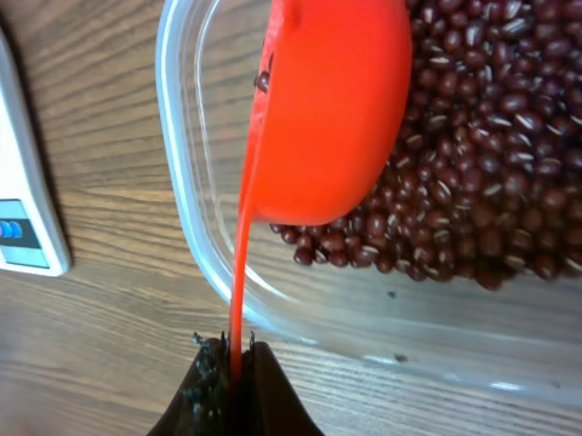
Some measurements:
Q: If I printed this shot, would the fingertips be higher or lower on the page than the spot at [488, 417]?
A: higher
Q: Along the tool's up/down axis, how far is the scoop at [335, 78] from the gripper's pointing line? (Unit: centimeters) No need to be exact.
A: 6 centimetres up
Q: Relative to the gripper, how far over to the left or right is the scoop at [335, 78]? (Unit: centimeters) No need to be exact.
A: 2 centimetres to the right
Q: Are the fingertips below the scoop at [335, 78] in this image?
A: yes
